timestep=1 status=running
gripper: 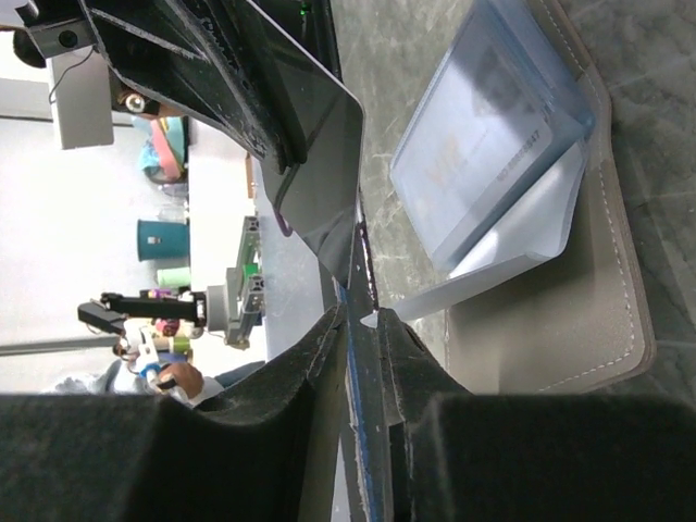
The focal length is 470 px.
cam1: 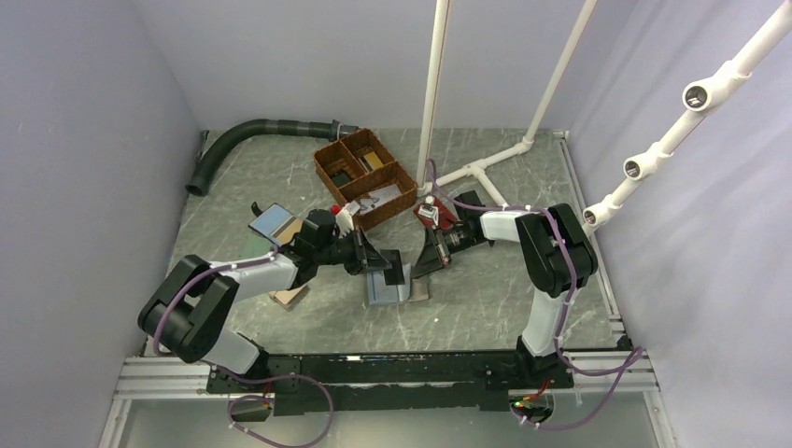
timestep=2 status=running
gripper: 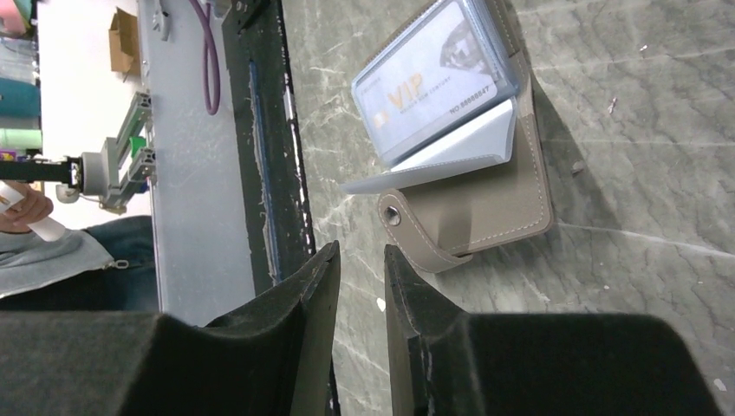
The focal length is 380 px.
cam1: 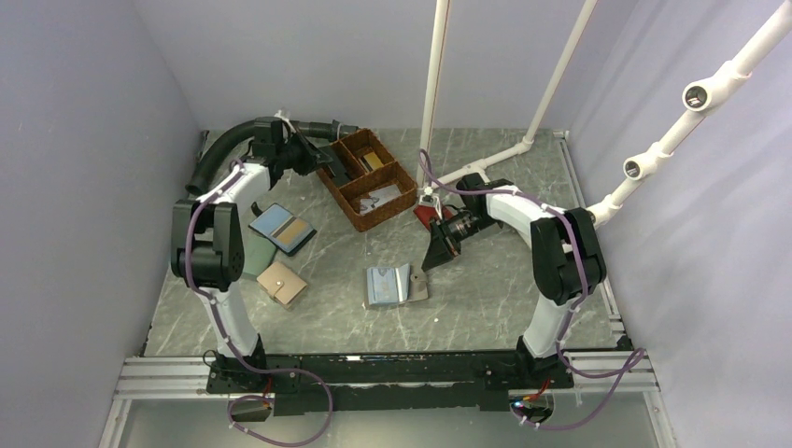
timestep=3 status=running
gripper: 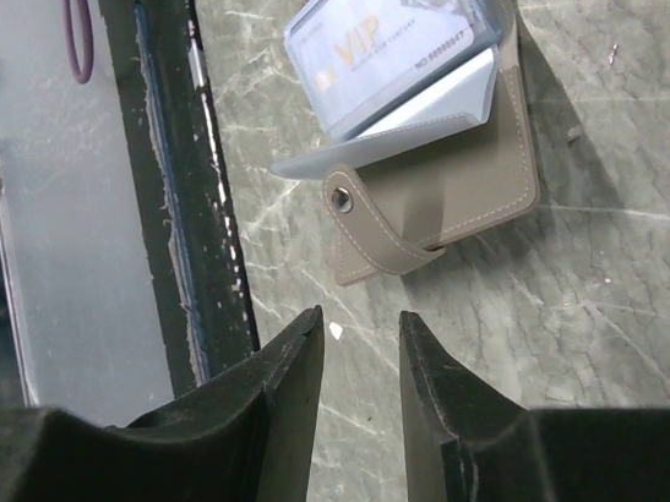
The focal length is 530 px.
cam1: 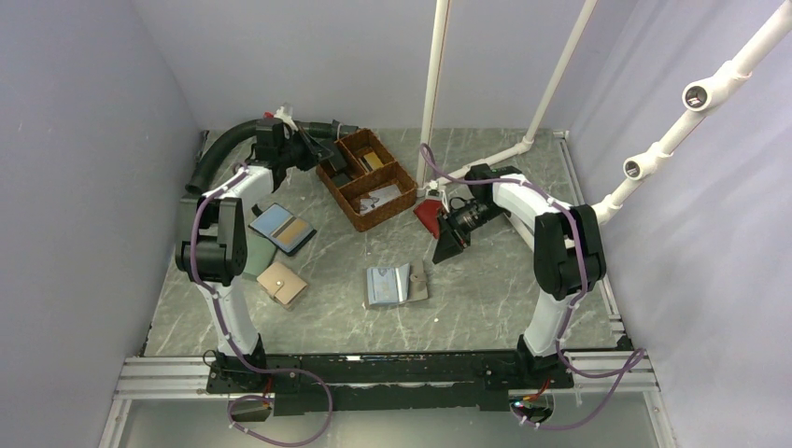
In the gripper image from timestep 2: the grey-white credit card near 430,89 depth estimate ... 0.210 metres
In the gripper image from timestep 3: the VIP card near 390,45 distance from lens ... 0.224 metres
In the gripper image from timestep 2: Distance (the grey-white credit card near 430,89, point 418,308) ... 0.156 metres
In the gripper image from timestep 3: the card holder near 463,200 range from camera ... 0.192 metres
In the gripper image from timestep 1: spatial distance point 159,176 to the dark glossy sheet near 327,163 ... 3.128 metres
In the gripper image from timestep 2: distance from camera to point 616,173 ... 0.163 metres
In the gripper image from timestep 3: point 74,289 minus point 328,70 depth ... 0.326 metres
